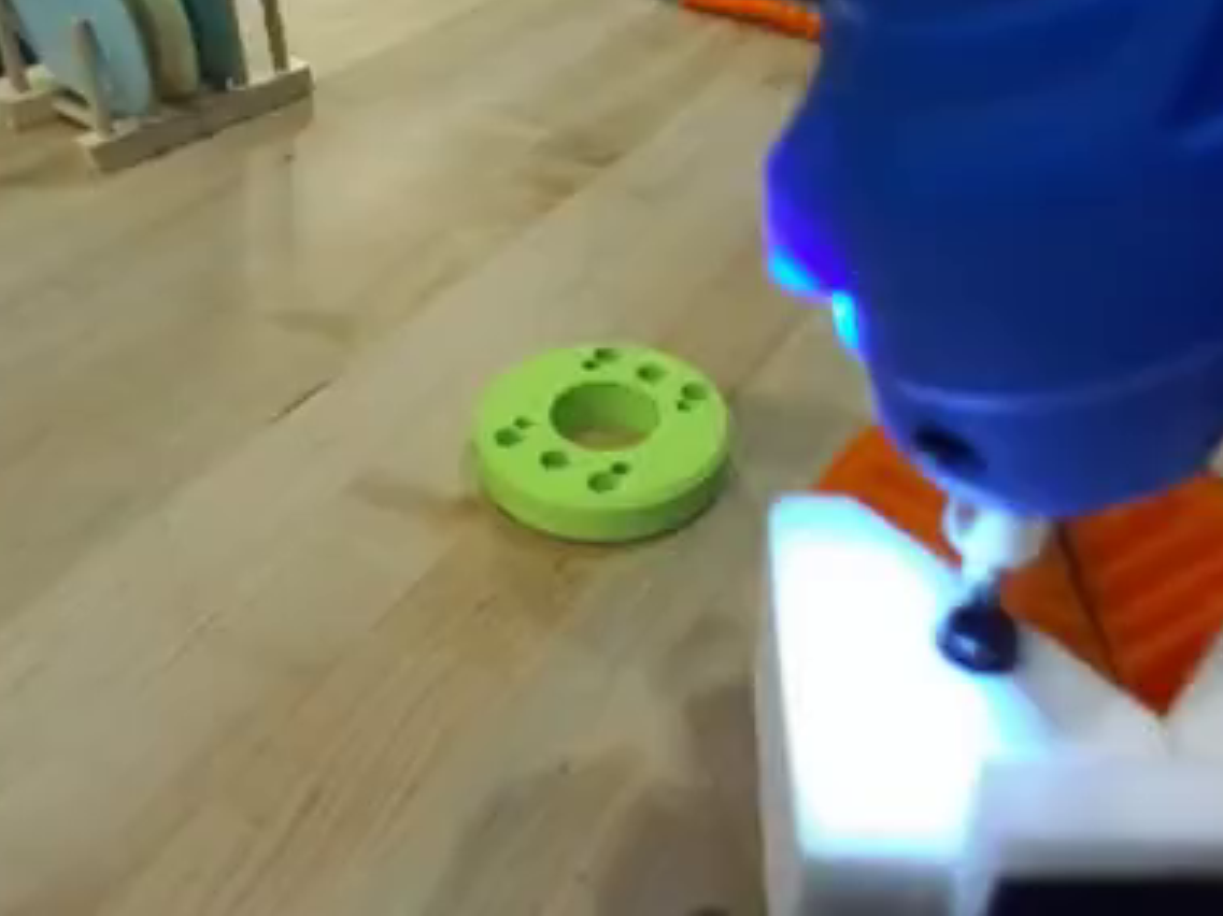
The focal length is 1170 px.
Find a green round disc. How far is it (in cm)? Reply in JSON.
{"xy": [605, 417], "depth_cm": 42.5}
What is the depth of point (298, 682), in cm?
33.5
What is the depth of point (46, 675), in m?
0.33
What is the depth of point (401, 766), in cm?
31.7
